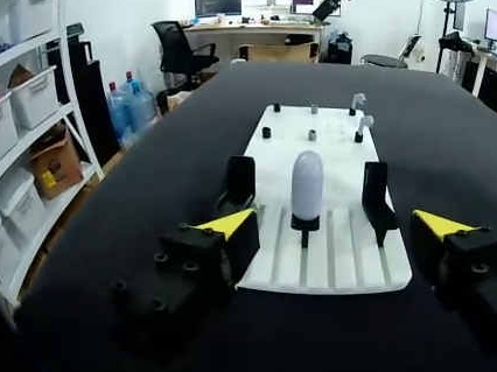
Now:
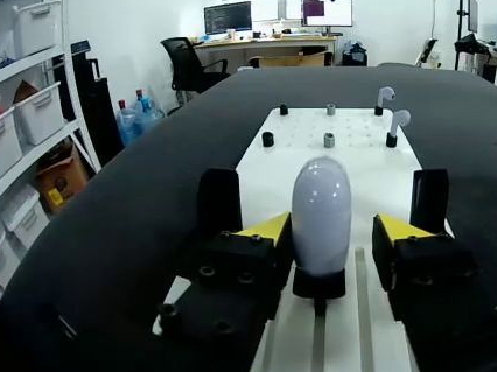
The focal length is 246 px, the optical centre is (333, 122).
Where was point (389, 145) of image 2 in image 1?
[356, 140]
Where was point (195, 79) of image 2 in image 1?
[183, 62]
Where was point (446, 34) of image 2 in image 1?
[431, 29]
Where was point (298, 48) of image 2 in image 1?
[285, 35]
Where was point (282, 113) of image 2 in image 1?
[276, 111]
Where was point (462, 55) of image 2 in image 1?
[446, 51]
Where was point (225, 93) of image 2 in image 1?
[224, 91]
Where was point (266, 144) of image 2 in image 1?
[265, 136]
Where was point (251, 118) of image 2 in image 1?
[249, 113]
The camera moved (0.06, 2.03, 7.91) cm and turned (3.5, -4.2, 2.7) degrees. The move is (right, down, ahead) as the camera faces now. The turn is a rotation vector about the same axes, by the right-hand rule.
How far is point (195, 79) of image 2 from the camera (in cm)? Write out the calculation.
Match in image 1: (183, 62)
Lens distortion: too large to triangulate
Depth by eye ≈ 188.3 cm
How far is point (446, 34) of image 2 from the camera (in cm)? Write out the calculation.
Match in image 1: (431, 29)
Lens distortion: too large to triangulate
Depth by eye ≈ 267.3 cm
